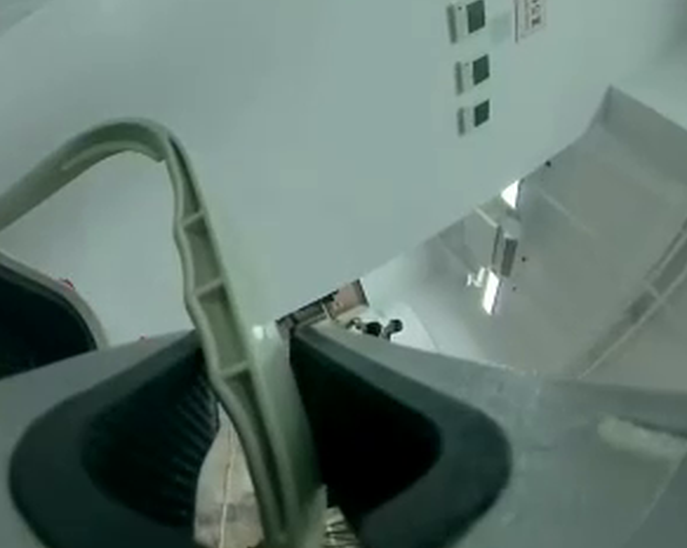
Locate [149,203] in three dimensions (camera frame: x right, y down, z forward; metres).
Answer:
(-0.358, -0.117, 0.590)

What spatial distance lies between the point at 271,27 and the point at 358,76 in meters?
0.198

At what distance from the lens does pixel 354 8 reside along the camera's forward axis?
478mm

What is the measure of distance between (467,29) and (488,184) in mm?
525

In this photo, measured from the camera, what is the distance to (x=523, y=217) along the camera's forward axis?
3.709m

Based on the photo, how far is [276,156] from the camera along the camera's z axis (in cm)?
63.8

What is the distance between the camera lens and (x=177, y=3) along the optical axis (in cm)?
35.2

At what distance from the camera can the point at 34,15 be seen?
26.4 cm

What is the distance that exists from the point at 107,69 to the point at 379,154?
57.1 centimetres

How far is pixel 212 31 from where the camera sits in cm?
40.8

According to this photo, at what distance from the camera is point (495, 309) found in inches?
209.69

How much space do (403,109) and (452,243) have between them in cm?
403.1

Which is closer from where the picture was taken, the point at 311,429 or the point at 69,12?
the point at 311,429

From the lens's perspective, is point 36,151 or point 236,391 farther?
point 36,151

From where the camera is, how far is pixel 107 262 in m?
0.656

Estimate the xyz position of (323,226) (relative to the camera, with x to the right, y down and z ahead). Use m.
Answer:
(-0.046, -0.110, 0.855)

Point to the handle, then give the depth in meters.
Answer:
(208, 304), 0.102 meters

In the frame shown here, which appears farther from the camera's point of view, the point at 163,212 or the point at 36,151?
the point at 163,212
